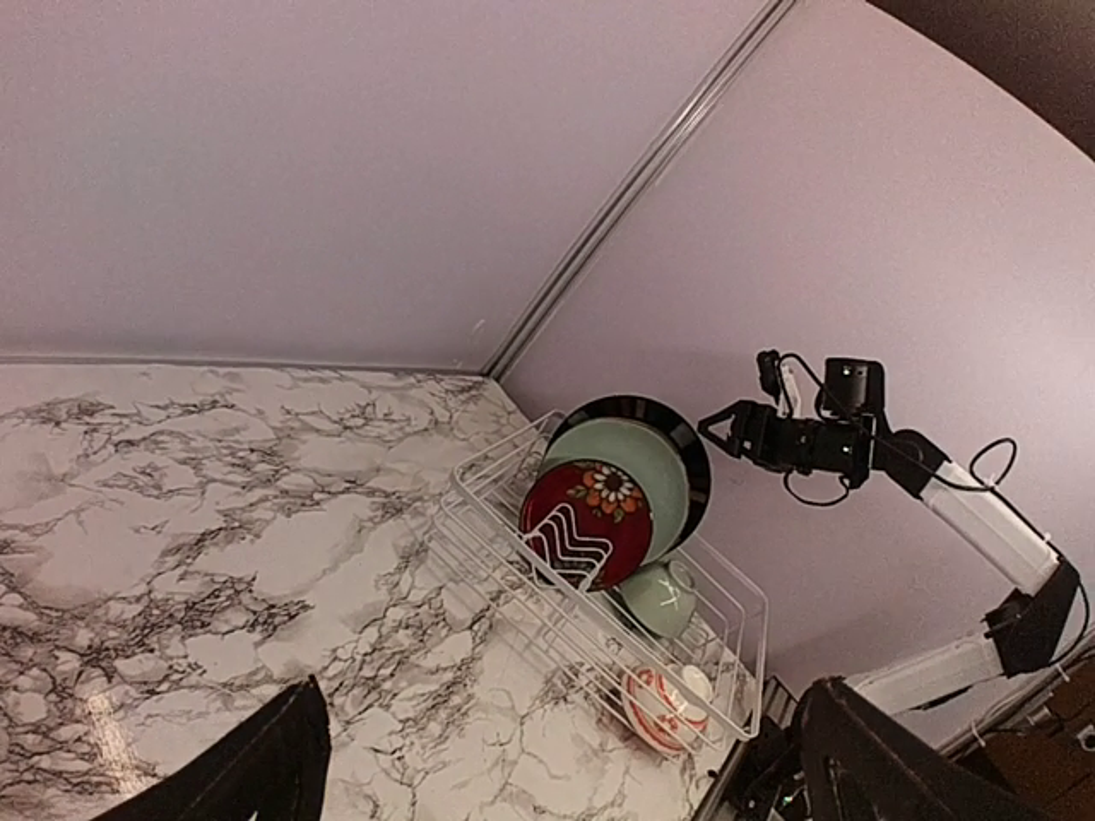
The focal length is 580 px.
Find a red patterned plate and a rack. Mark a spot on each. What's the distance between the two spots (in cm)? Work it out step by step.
Red patterned plate: pixel (606, 500), depth ≈ 68.1 cm
Rack: pixel (591, 640), depth ≈ 64.3 cm
Gap across the image ≈ 16.4 cm
Depth gap = 68.1 − 64.3 = 3.8 cm
Total distance = √(gap across the image² + depth gap²) = √(16.4² + 3.8²) = 16.8 cm
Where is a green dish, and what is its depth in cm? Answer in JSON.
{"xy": [621, 443], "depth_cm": 71.5}
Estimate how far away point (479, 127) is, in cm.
63.9
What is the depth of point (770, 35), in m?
0.78
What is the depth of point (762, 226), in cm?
82.1
